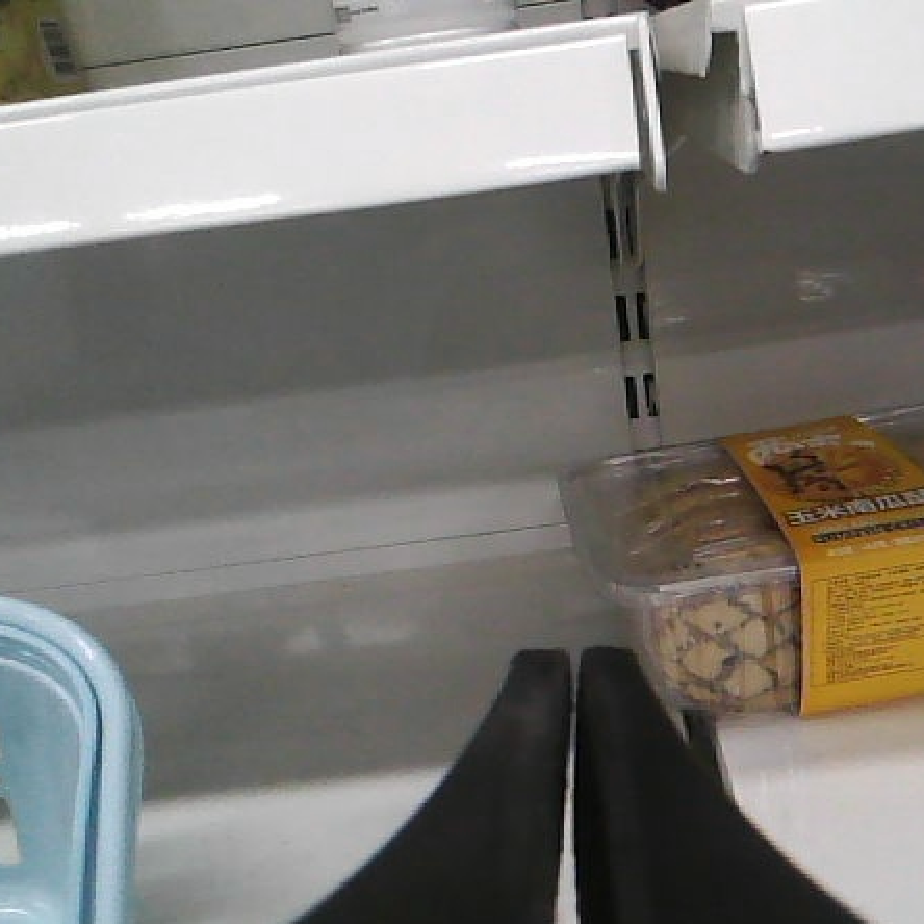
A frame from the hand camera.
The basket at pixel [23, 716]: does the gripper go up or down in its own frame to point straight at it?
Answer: down
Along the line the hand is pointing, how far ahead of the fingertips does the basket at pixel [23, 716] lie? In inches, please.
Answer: 6.7
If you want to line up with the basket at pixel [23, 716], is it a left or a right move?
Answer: left
